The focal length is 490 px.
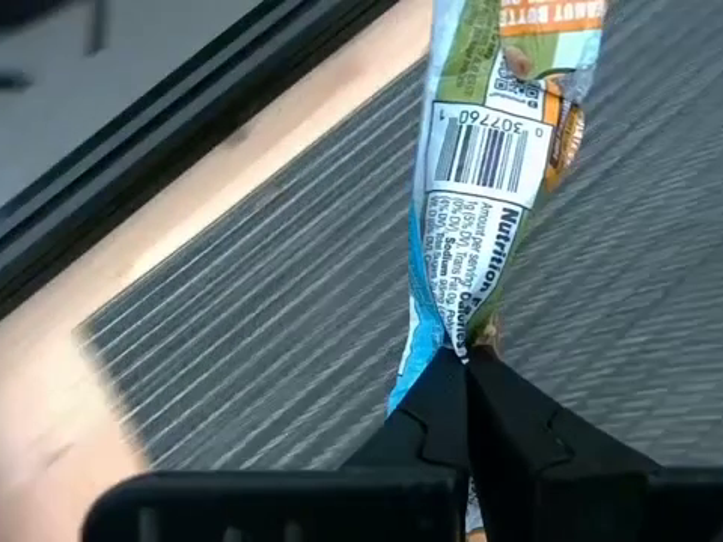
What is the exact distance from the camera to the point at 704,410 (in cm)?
13.2

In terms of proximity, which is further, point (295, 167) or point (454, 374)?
point (295, 167)

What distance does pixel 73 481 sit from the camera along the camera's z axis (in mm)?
176

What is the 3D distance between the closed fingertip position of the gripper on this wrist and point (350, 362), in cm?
6.3

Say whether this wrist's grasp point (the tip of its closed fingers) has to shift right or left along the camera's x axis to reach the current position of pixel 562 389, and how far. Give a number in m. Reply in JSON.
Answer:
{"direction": "right", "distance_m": 0.040}

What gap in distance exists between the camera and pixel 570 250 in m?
0.158

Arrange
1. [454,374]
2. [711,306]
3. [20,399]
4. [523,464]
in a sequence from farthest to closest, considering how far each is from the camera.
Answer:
[20,399], [711,306], [454,374], [523,464]

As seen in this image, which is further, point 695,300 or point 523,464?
point 695,300

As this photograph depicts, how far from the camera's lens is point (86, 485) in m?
0.173

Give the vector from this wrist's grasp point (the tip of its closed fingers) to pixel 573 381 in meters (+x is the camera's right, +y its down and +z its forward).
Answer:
(0.044, 0.014, 0.036)

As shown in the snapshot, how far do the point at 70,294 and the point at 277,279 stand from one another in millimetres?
87

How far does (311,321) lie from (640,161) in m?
0.129

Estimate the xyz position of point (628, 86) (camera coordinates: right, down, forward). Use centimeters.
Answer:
(10.1, -7.0, 17.4)

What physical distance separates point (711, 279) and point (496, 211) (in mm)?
98

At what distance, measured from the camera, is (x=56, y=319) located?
20.1cm

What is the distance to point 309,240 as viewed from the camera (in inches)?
7.29

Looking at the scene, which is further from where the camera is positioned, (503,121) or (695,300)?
(695,300)

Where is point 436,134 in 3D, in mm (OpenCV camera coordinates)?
(15, -28, 99)

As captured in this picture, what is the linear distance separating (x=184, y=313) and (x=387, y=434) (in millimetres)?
139

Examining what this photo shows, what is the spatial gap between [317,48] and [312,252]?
0.094 metres

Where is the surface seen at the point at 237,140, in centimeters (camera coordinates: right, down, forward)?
(-5.1, -5.4, 21.0)

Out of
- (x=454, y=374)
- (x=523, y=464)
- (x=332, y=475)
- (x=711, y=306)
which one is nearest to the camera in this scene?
(x=332, y=475)

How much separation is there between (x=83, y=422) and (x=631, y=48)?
9.71 inches

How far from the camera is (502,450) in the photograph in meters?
0.070

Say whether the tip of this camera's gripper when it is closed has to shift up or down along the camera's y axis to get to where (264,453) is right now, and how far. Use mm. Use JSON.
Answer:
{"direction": "down", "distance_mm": 39}

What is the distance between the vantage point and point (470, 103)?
96 mm

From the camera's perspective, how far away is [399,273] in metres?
0.170
